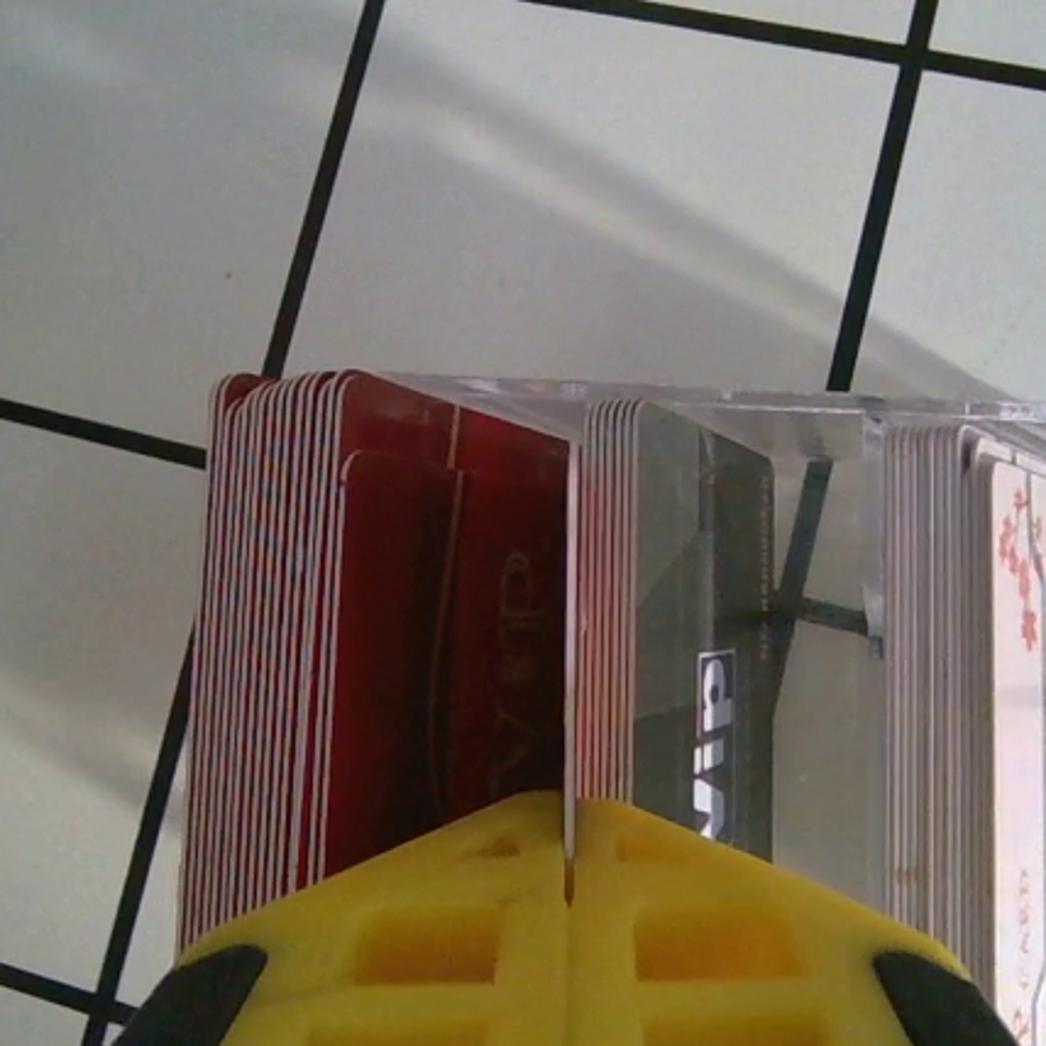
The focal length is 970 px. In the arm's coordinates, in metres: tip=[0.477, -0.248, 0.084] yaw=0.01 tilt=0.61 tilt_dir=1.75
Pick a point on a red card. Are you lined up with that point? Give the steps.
Red card: pixel (465, 641)
Going straight down, the gripper lands at: (605, 755)
Gap right in the image ≈ -0.010 m
Gap up in the image ≈ 0.020 m
Image right, in the arm's axes = (cos(yaw), sin(yaw)) = (cos(0.01), sin(0.01)) = (1.000, 0.010)
Image up, in the arm's axes = (-sin(yaw), cos(yaw)) = (-0.010, 1.000)
Move = gap right × image right + gap up × image up = -0.010 × (1.000, 0.010) + 0.020 × (-0.010, 1.000) = (-0.010, 0.020) m
New position = tip + move = (0.477, -0.248) + (-0.010, 0.020) = (0.467, -0.228) m
Distance to move = √((-0.010)² + 0.020²) = 0.022 m
Lined up (within 0.02 m)? 0.022 ≥ 0.02, so no
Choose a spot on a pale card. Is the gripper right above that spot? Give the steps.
Pale card: pixel (1039, 714)
Going straight down, the gripper lands at: (605, 755)
Gap right in the image ≈ 0.058 m
Gap up in the image ≈ 0.010 m
Image right, in the arm's axes = (cos(yaw), sin(yaw)) = (cos(0.01), sin(0.01)) = (1.000, 0.010)
Image up, in the arm's axes = (-sin(yaw), cos(yaw)) = (-0.010, 1.000)
Move = gap right × image right + gap up × image up = 0.058 × (1.000, 0.010) + 0.010 × (-0.010, 1.000) = (0.058, 0.011) m
New position = tip + move = (0.477, -0.248) + (0.058, 0.011) = (0.535, -0.237) m
Distance to move = √(0.058² + 0.011²) = 0.059 m
Lined up (within 0.02 m)? 0.059 ≥ 0.02, so no
